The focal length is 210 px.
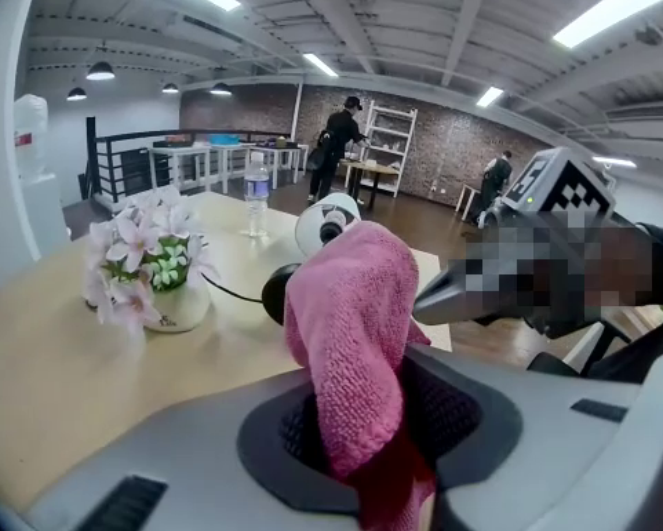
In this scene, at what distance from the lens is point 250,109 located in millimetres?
4676

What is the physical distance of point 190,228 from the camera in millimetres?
269

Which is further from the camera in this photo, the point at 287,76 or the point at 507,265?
the point at 287,76

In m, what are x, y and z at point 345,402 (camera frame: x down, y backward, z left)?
(0.052, -0.073, -0.004)

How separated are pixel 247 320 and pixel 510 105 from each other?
5.51m

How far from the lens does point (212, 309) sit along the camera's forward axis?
1.187 ft

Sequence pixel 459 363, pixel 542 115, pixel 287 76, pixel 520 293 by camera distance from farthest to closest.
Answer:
pixel 287 76 > pixel 542 115 > pixel 520 293 > pixel 459 363

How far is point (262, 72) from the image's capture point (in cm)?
413.7

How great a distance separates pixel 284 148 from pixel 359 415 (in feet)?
13.78

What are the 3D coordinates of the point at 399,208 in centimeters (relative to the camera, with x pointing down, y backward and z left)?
(-106.1, -365.3, -125.1)

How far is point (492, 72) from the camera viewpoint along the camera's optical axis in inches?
75.53

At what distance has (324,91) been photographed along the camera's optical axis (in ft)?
13.54

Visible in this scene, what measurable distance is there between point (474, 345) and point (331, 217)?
140.1 centimetres

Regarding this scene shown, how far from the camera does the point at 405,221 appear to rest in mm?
3143

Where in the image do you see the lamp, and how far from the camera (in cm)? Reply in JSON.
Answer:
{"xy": [321, 226], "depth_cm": 47.9}

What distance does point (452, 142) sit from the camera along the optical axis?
3653 millimetres

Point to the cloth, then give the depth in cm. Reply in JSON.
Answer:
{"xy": [349, 351], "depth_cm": 7.8}

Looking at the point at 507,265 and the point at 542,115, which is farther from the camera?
the point at 542,115

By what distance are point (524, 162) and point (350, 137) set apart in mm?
4140
